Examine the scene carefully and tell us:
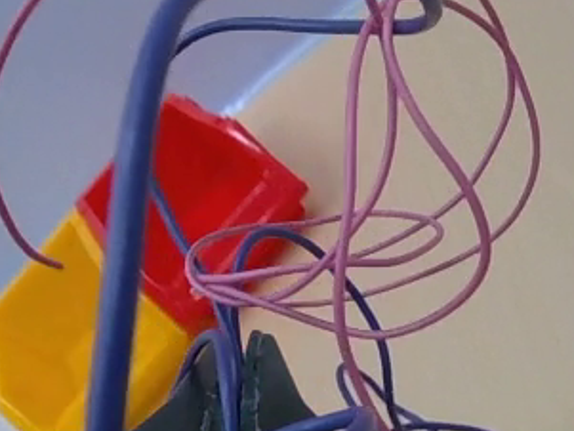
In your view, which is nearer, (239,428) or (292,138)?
(239,428)

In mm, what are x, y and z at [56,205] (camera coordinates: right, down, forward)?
(-249, -11, 810)

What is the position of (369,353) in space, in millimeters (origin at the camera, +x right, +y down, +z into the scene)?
(42, 72, 389)

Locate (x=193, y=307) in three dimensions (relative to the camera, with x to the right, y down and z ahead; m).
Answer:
(-0.060, 0.059, 0.478)

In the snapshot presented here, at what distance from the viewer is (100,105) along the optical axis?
73.7 centimetres

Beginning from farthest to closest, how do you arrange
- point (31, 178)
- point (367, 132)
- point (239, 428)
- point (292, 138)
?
point (31, 178)
point (292, 138)
point (367, 132)
point (239, 428)

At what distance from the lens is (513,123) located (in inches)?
16.67

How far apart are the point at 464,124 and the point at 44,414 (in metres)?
0.316

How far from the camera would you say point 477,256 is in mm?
374

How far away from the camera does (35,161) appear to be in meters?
0.774

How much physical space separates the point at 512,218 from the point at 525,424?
0.367ft

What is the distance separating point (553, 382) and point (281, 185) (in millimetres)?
224

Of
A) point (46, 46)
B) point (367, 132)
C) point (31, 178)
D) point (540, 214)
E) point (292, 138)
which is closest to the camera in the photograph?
point (540, 214)

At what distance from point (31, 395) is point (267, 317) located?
6.39 inches

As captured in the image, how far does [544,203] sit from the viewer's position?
371 mm

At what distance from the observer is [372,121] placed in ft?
1.730

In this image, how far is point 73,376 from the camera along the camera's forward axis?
1.833 ft

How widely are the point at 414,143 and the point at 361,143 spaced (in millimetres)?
52

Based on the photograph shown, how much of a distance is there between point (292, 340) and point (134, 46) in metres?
0.375

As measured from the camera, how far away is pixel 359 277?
432 mm

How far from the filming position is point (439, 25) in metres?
0.543

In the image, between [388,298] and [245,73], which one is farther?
[245,73]

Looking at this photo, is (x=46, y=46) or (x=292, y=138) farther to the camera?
(x=46, y=46)
